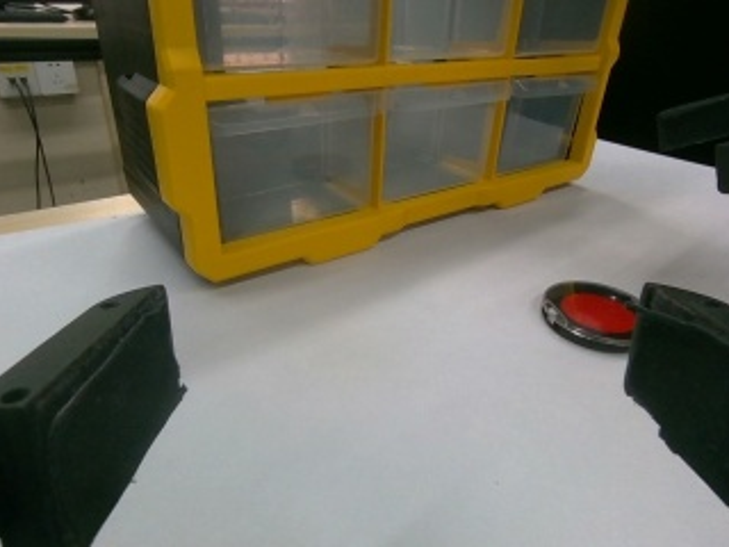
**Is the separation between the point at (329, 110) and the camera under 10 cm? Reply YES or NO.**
NO

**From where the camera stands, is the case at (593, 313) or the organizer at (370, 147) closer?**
The nearer one is the case.

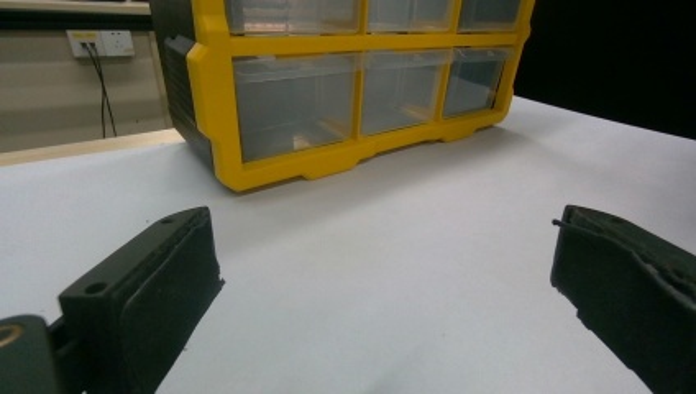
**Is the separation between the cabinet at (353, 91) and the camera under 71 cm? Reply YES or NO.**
YES

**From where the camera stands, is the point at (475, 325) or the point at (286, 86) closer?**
The nearer one is the point at (475, 325).

